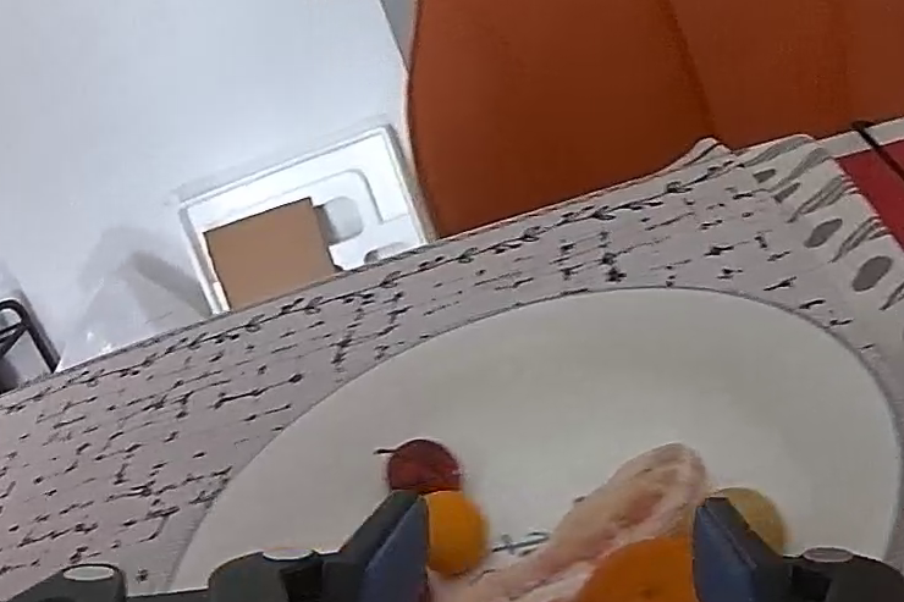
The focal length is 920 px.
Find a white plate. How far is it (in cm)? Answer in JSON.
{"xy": [775, 333], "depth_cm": 26.6}
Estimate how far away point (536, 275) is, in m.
0.420
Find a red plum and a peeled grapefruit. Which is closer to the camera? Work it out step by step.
Red plum: at (423, 464), depth ≈ 28.3 cm
Peeled grapefruit: at (628, 504), depth ≈ 23.7 cm
Depths: 23.7 < 28.3
Closer: peeled grapefruit
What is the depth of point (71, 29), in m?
1.568
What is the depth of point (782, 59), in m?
0.724
